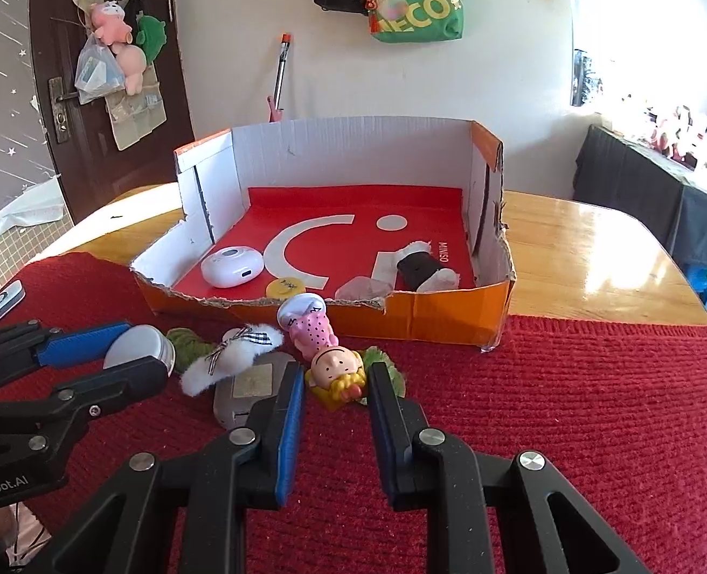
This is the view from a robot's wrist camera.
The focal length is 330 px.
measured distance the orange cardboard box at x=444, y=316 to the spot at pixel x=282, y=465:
5.2 inches
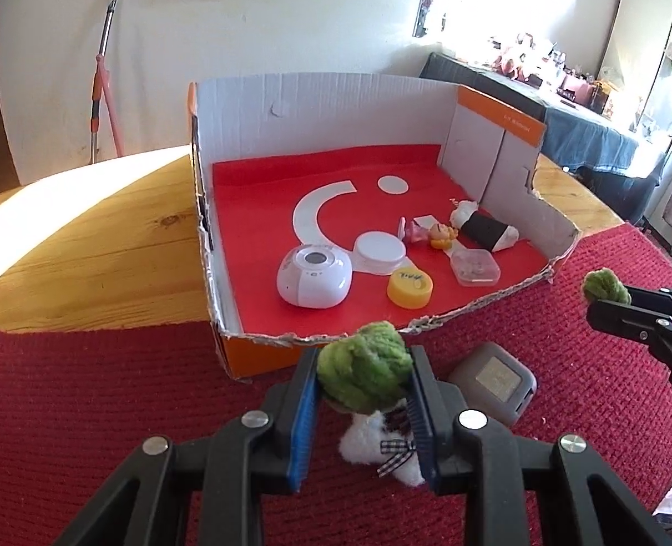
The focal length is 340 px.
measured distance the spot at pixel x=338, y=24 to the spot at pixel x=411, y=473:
53.1 inches
